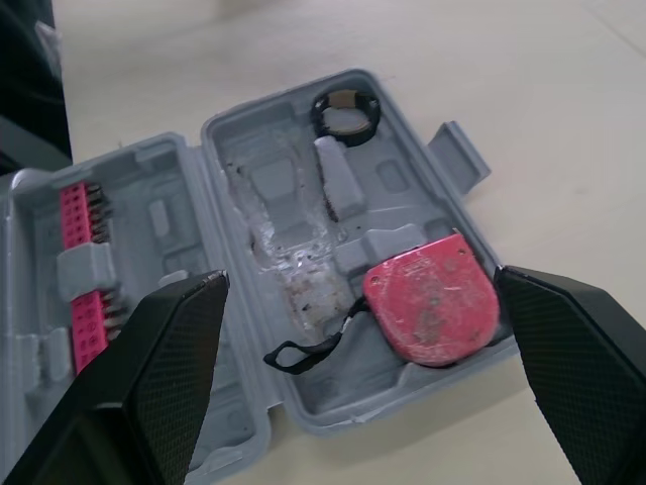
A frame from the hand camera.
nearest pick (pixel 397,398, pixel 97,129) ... pixel 397,398
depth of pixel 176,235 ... 24 centimeters
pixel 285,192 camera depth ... 25 centimeters
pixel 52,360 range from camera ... 20 centimeters
